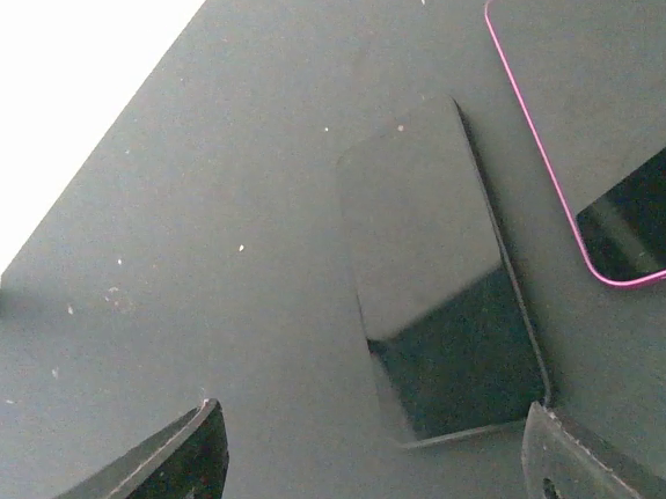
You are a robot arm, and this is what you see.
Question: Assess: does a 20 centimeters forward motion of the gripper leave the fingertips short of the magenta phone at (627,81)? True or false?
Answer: false

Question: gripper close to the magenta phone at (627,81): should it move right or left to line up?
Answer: right

